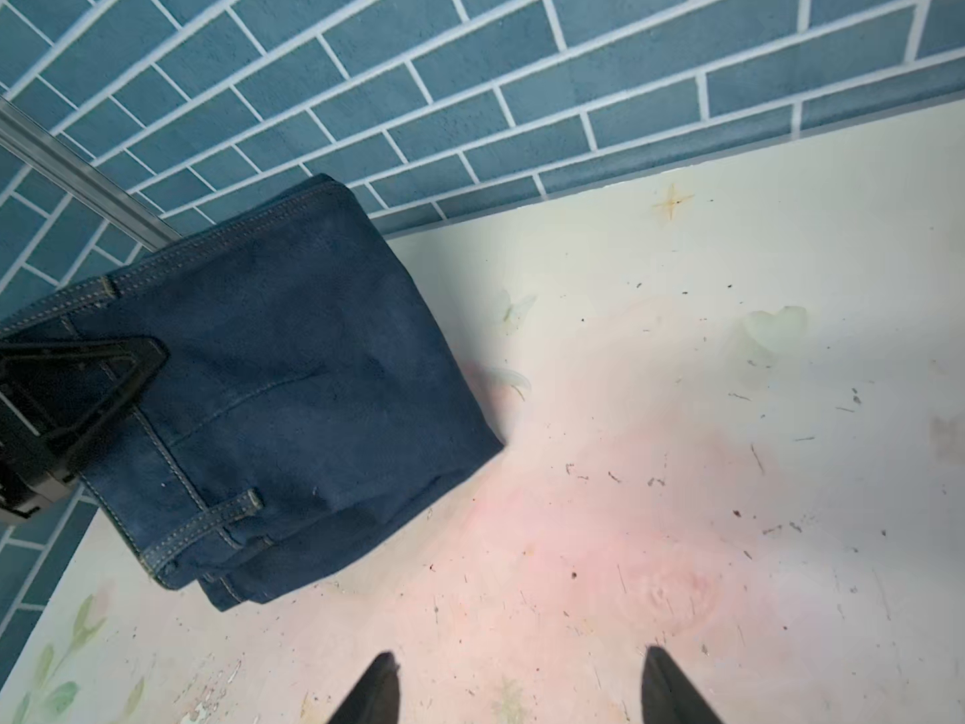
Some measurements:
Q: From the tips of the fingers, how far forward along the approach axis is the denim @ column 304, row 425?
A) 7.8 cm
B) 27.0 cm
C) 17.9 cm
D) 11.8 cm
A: C) 17.9 cm
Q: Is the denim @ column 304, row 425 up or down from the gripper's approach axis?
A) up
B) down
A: B) down
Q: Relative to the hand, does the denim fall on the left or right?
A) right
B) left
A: B) left
